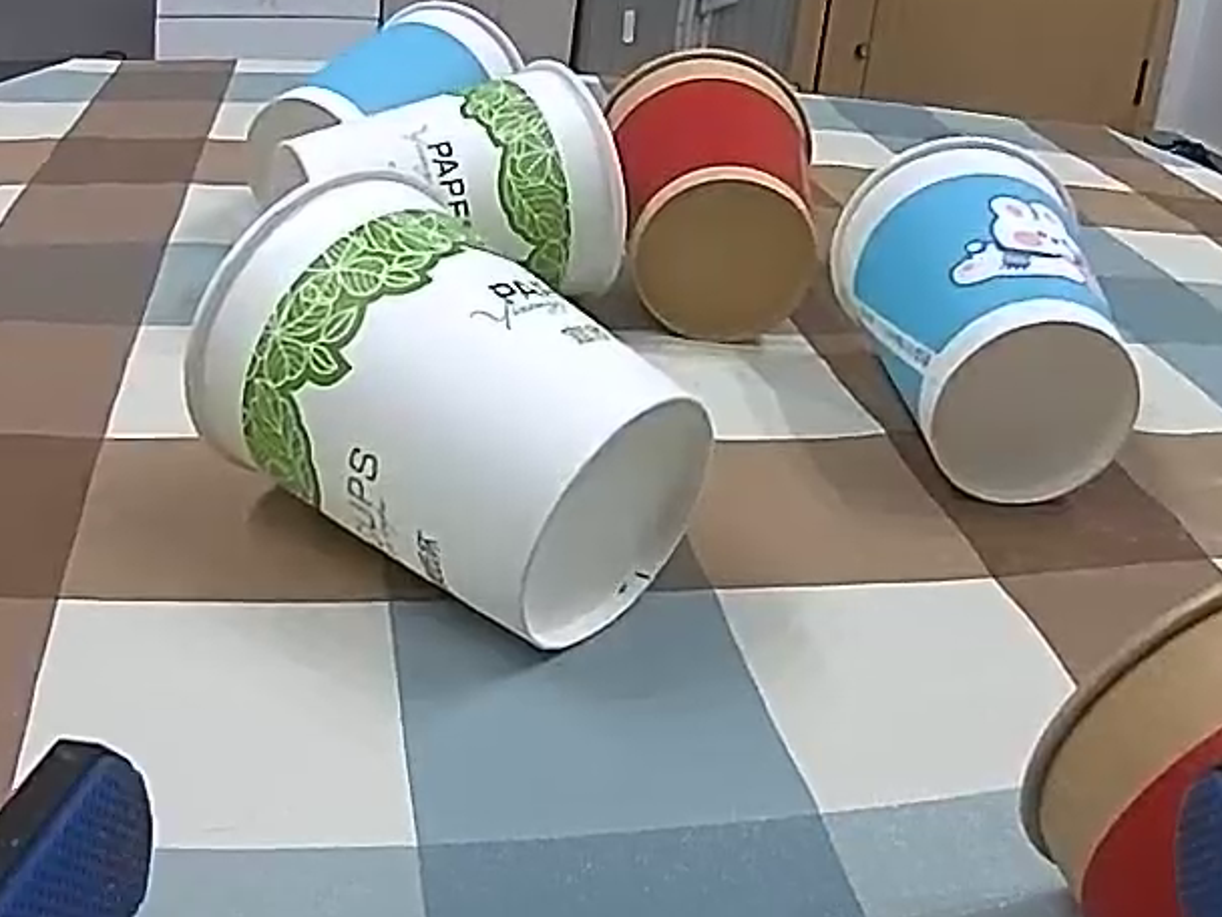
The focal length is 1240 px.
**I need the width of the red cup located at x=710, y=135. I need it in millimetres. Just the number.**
55

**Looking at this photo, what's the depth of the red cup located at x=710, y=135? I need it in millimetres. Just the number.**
398

